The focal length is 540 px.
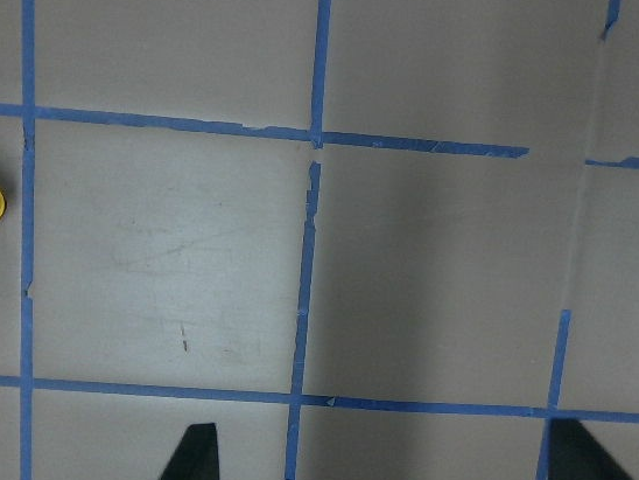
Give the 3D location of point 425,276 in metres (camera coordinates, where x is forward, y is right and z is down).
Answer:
(0.484, 0.095, 0.032)

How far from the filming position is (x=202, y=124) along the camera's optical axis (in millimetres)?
461

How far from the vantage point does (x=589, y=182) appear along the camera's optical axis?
0.47 metres

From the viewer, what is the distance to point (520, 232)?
1.570 ft

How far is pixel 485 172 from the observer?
47.0cm

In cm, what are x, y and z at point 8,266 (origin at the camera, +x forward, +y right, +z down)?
(47.8, -27.0, 2.3)

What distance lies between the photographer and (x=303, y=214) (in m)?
0.47

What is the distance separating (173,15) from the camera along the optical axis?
447 mm

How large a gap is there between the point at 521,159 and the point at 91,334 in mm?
411

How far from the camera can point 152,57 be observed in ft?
1.48

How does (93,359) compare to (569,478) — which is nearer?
(569,478)

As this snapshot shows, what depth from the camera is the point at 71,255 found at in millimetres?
477

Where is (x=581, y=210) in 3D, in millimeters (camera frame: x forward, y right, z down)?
(476, 234, -26)

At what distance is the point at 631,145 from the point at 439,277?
0.672ft

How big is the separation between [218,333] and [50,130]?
0.22 m

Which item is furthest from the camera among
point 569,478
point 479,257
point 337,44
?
point 479,257

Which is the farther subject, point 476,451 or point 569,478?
point 476,451

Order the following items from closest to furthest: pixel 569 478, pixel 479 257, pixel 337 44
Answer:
pixel 569 478 < pixel 337 44 < pixel 479 257

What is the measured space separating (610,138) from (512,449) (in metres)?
0.30

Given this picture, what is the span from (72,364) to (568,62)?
509mm

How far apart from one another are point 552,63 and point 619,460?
1.249 ft

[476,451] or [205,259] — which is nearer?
[205,259]

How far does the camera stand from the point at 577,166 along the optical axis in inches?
18.50
